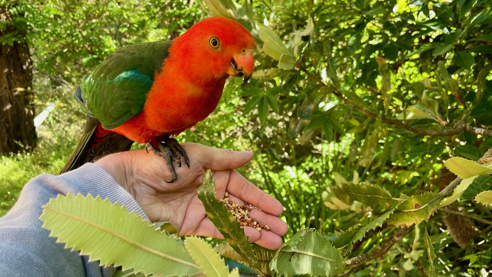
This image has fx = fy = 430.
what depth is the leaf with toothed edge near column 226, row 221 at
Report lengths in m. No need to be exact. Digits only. 0.30
